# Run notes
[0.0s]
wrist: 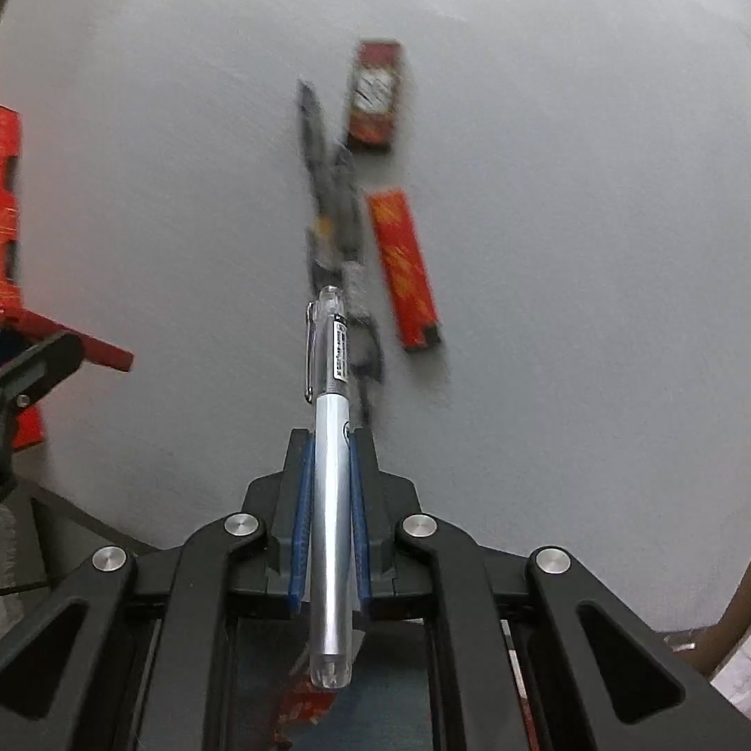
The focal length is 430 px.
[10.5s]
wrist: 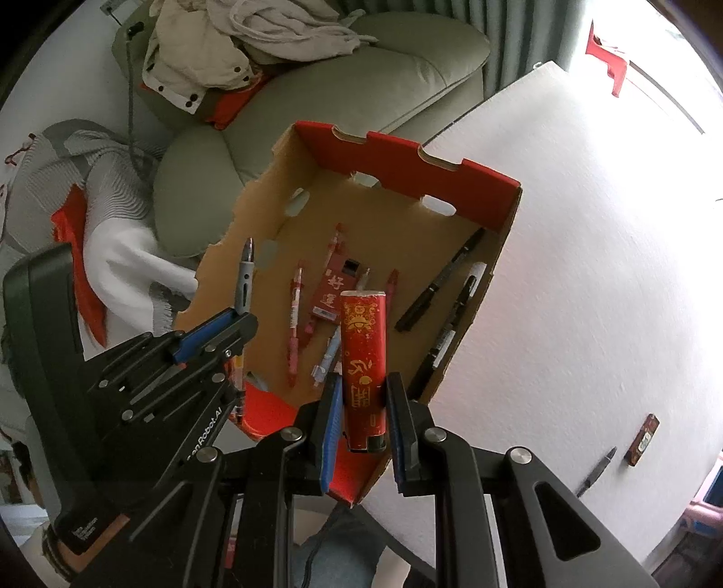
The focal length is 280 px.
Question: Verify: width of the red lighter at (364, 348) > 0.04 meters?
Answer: no

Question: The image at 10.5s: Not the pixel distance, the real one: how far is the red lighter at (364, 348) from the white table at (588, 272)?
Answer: 0.278 meters

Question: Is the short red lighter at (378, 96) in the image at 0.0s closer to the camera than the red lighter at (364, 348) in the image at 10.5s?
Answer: no

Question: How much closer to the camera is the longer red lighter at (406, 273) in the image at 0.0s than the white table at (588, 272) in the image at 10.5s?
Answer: 0.040 meters

